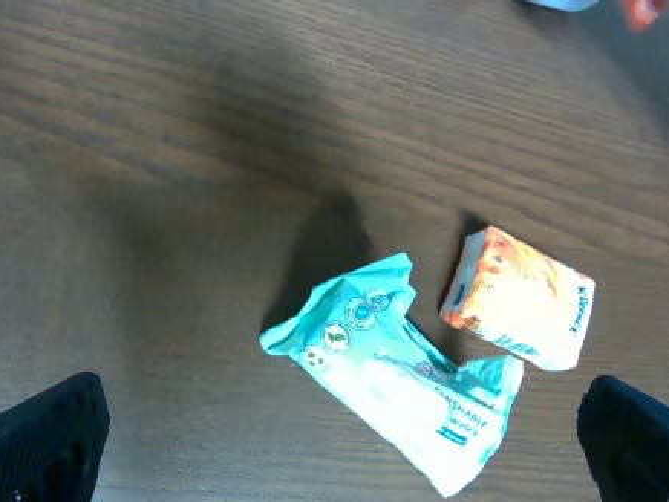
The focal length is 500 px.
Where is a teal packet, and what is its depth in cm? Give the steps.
Position in the image: (434, 403)
Opposite edges: (315, 286), (501, 438)
Size in the image = √((501 - 315)² + (438 - 286)²) = 240 px
Real size ≈ 10.6 cm
Depth = focal length · real size / size in the image = 500 · 10.6 / 240 = 22.1 cm
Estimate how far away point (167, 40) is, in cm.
26.7
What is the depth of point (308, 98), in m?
0.28
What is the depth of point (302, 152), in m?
0.27
